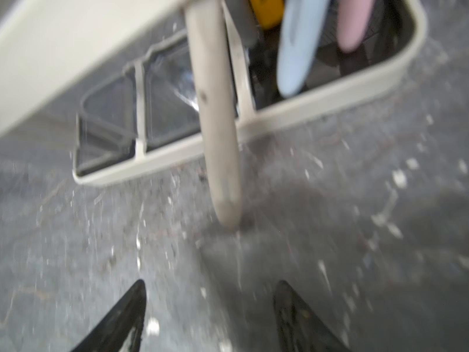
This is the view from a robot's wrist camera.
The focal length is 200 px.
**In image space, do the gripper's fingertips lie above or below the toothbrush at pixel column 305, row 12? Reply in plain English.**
The gripper's fingertips appear below the toothbrush at pixel column 305, row 12 in the image.

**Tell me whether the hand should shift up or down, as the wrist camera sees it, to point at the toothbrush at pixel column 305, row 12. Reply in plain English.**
It's up.

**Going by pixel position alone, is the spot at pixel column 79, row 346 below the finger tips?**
Yes.

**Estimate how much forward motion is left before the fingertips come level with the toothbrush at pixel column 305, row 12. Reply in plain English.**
0.027m along the approach axis.

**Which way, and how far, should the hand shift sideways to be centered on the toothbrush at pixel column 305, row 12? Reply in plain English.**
Just about 0.033m right.

